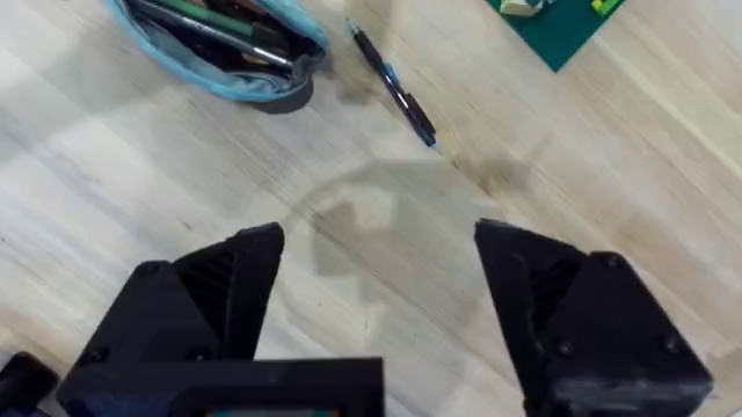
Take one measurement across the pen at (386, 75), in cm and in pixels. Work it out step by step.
True span ≈ 14.1 cm
Endpoints: (349, 23), (435, 143)
Span in the image = √((435 - 349)² + (143 - 23)²) = 148 px
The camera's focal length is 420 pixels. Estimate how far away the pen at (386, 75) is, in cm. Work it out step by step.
Depth = focal length × true span / span in the image = 420 × 14.1 / 148 = 40.0 cm
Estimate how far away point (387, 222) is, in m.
0.425
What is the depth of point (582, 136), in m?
0.427
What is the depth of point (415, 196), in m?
0.424
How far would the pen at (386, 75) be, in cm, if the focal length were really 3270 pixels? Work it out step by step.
Depth = focal length × true span / span in the image = 3270 × 14.1 / 148 = 311.5 cm
